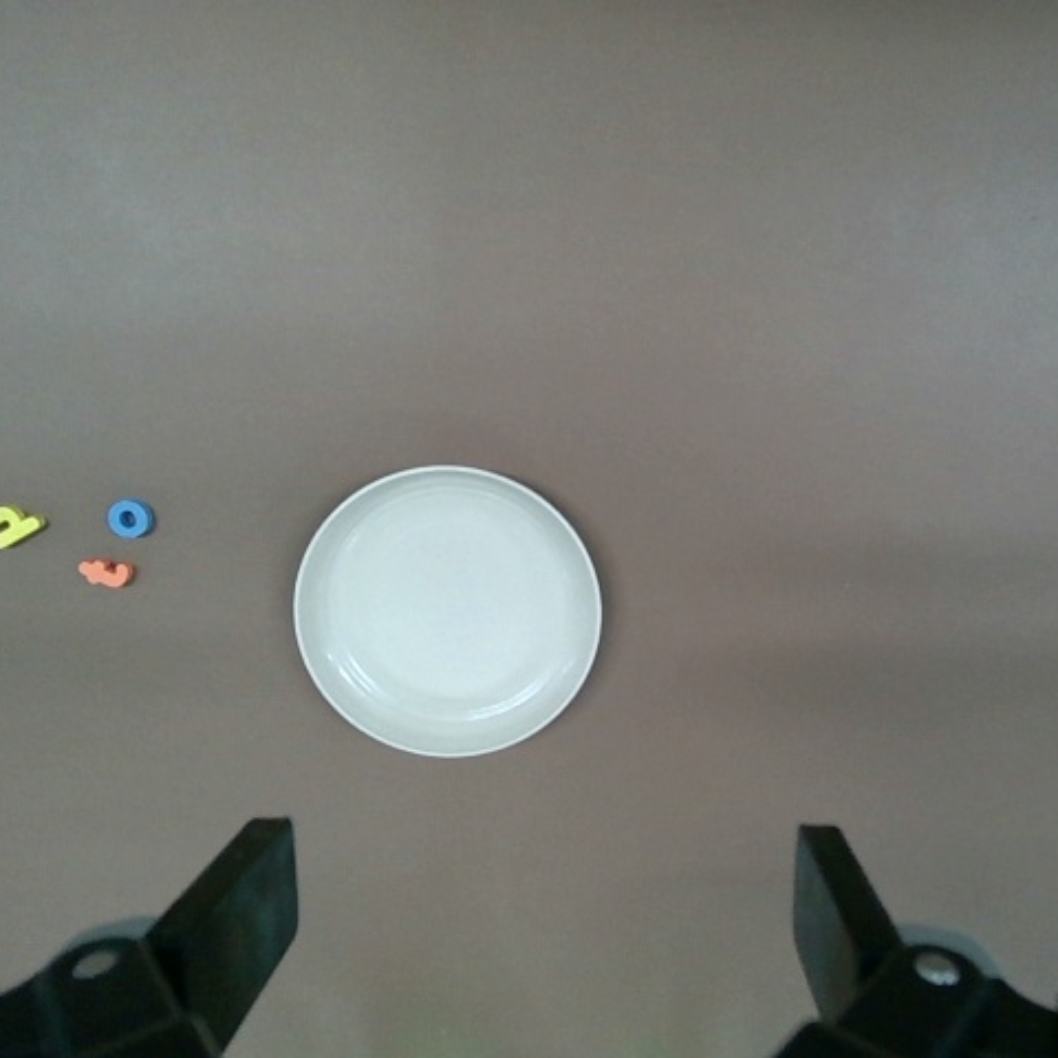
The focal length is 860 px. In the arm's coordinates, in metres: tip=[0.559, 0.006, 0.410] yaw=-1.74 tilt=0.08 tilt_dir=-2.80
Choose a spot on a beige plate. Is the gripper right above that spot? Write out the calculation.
Beige plate: at (450, 611)
Spot straight below the gripper: (562, 509)
Offset right in the image ≈ -0.077 m
Offset up in the image ≈ -0.068 m
Image right, in the arm's axes = (cos(yaw), sin(yaw)) = (cos(-1.74), sin(-1.74)) = (-0.168, -0.986)
Image up, in the arm's axes = (-sin(yaw), cos(yaw)) = (0.986, -0.168)
Move = offset right × image right + offset up × image up = -0.077 × (-0.168, -0.986) + (-0.068) × (0.986, -0.168) = (-0.054, 0.087) m
New position = tip + move = (0.559, 0.006) + (-0.054, 0.087) = (0.505, 0.093) m
Distance to move = √((-0.054)² + 0.087²) = 0.102 m
Lined up (within 0.02 m)? 0.102 ≥ 0.02, so no
